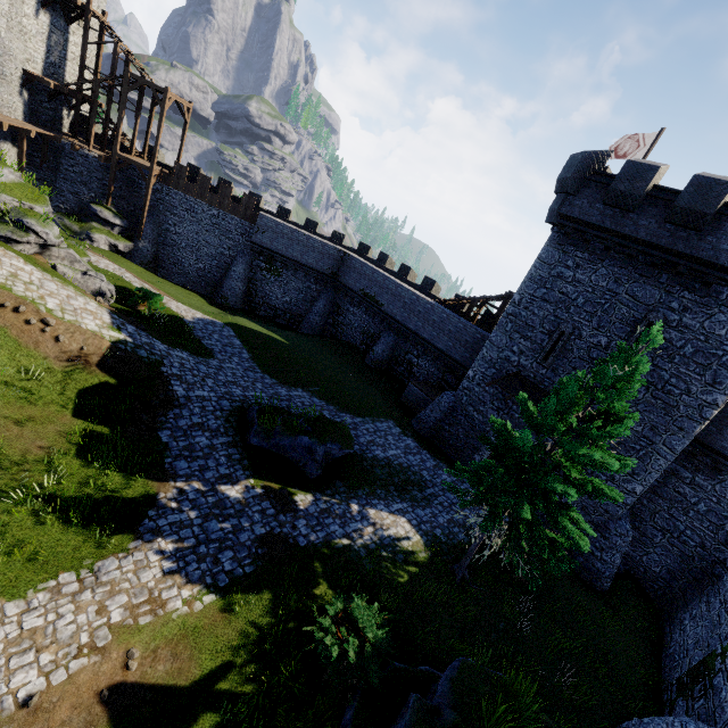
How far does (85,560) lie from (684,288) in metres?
23.0

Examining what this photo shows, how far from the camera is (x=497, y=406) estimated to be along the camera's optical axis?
67.4 ft

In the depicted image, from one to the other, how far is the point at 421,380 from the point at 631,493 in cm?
1460

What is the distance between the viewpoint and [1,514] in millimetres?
9312

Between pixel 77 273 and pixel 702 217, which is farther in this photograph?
pixel 77 273

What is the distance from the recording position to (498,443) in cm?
1252

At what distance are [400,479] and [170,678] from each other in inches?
464

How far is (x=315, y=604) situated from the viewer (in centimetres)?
1059

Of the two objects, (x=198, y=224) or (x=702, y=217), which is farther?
(x=198, y=224)

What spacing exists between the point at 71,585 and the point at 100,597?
2.59ft

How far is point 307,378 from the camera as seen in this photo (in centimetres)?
2269

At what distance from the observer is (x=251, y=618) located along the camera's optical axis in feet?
31.8

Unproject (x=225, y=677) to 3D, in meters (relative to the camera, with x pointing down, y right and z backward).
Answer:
(7.32, -3.23, -8.51)

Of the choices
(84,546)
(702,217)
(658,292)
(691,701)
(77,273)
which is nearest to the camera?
(84,546)

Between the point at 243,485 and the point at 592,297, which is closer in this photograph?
the point at 243,485

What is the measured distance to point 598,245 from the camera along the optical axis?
56.8 feet

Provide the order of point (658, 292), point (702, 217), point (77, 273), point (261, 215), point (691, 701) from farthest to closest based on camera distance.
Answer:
point (261, 215), point (77, 273), point (658, 292), point (702, 217), point (691, 701)

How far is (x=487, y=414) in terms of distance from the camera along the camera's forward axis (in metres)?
20.9

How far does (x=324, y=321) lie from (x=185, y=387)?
64.3 feet

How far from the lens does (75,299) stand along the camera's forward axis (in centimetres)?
1496

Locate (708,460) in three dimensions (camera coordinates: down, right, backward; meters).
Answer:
(4.48, 16.06, -16.98)

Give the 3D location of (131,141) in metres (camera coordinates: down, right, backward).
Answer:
(-18.89, -19.76, -30.92)

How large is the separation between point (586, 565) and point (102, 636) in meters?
18.9
